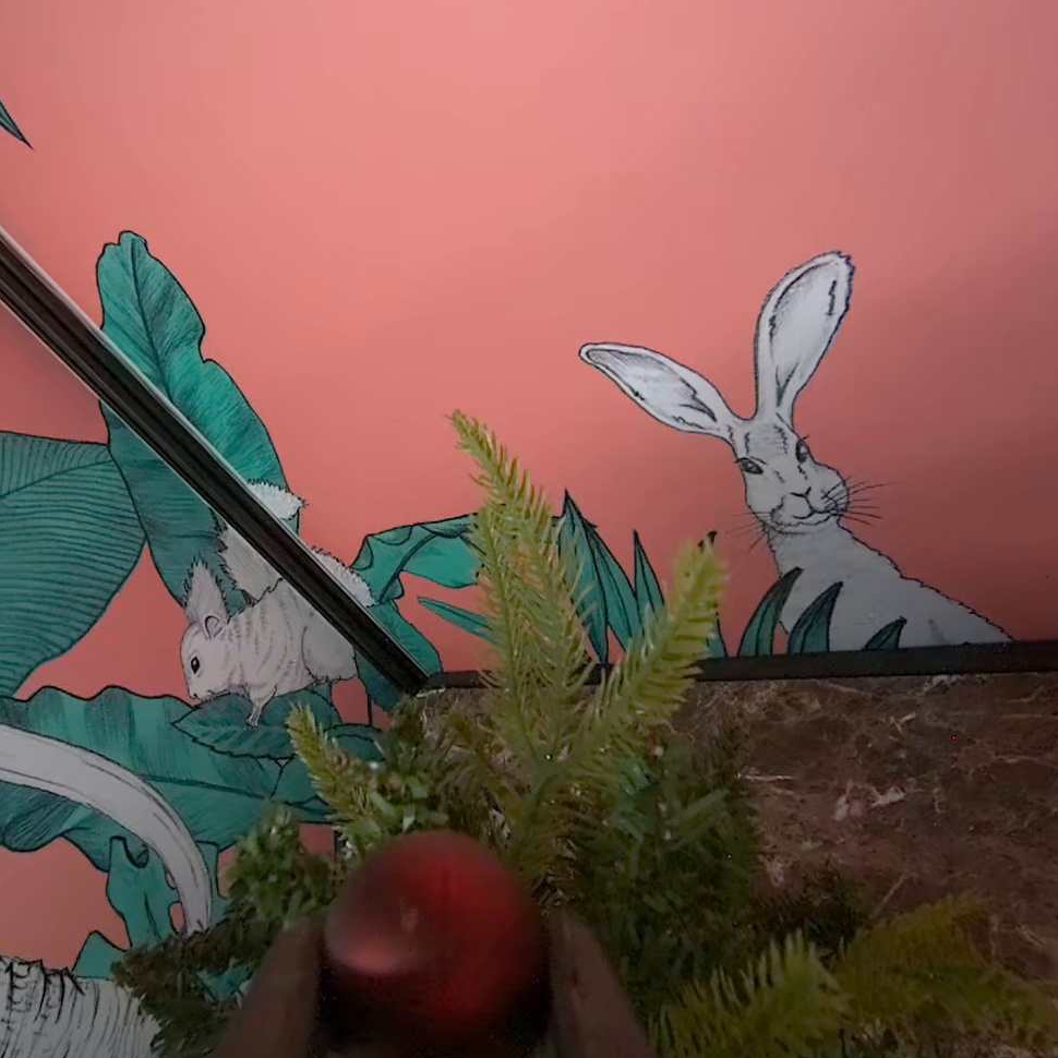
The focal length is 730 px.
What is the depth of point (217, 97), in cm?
48.1
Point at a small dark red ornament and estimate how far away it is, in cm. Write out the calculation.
Position in the image: (439, 951)
Edges: (324, 971), (548, 971)
Span in pixels = 548 - 324 = 224 px
Physical span: about 2.5 cm
Distance from the camera = focal length * physical span / span in pixels = 730 * 2.5 / 224 = 8.1 cm
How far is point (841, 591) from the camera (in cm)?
51.3
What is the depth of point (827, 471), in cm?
45.7
